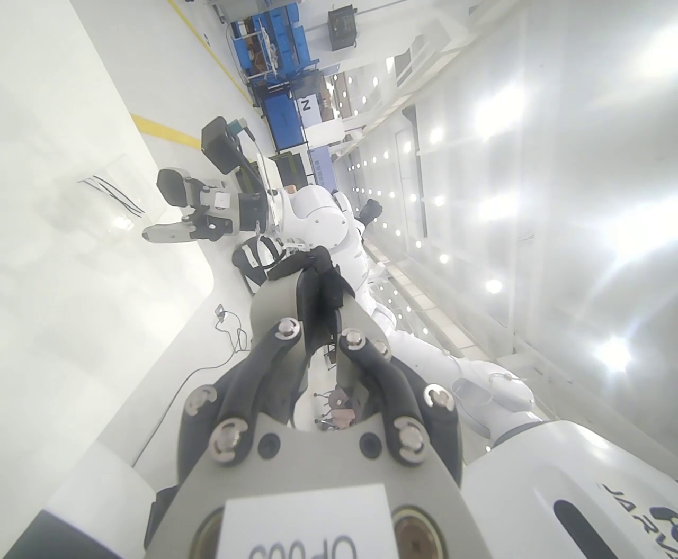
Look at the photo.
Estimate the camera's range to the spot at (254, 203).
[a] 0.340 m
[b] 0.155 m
a
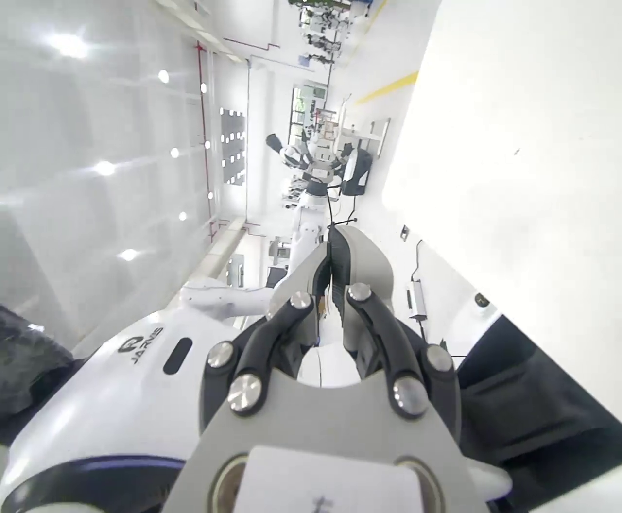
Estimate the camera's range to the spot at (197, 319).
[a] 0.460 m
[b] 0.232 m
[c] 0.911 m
a
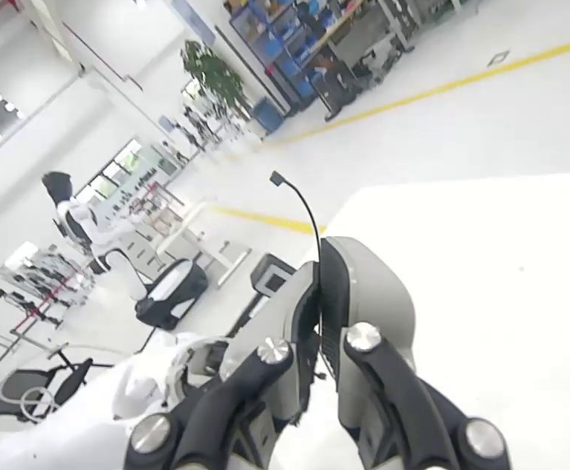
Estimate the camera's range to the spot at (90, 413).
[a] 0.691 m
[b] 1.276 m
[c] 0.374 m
c
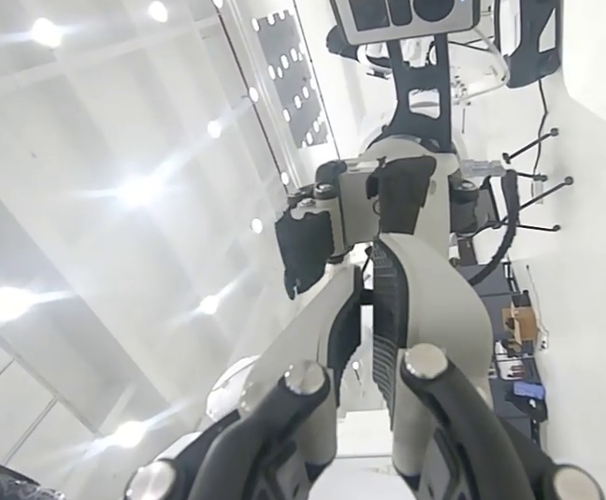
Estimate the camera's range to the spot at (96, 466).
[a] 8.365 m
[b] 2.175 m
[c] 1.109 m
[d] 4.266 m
d
